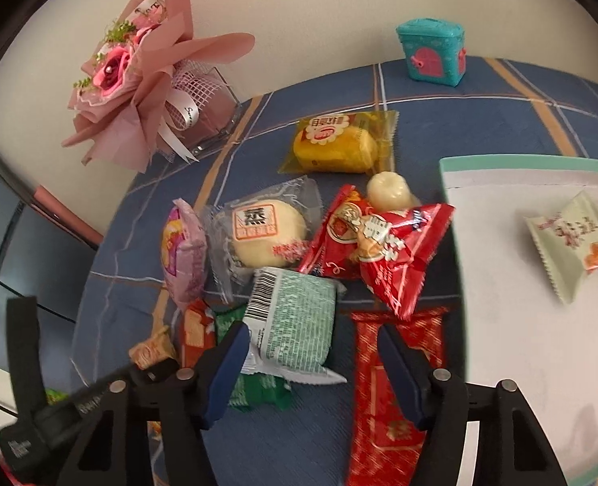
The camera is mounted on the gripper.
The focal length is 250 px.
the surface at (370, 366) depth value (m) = 0.124
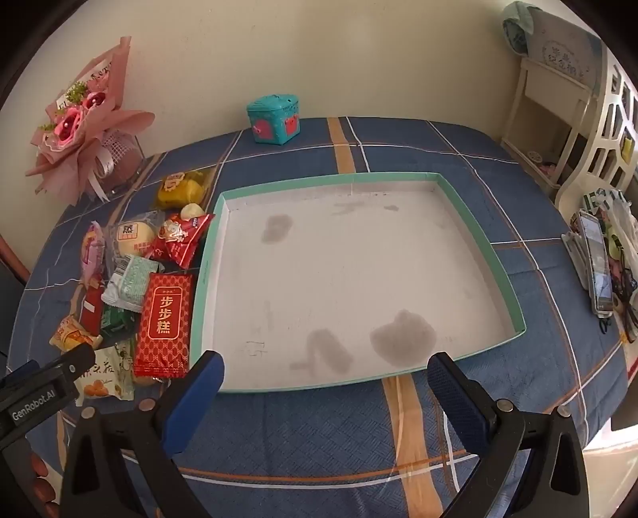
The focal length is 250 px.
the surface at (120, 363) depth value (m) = 0.173
